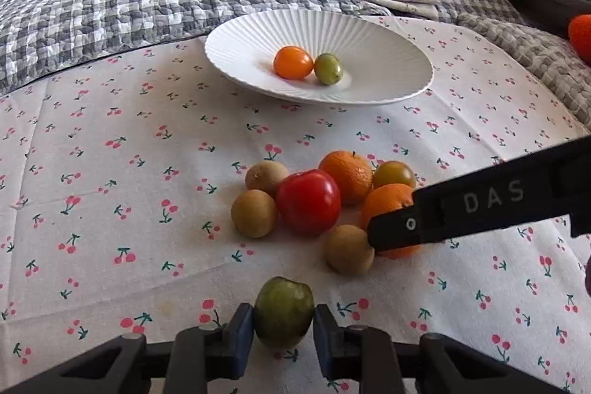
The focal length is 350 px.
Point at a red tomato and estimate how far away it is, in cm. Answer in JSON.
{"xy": [309, 201], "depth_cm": 19.6}
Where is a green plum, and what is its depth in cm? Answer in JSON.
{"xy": [283, 317], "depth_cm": 14.2}
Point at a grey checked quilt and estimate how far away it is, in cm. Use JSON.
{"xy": [100, 17], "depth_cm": 33.3}
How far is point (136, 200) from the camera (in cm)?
22.4
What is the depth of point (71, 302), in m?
0.176
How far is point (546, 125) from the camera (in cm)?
31.9
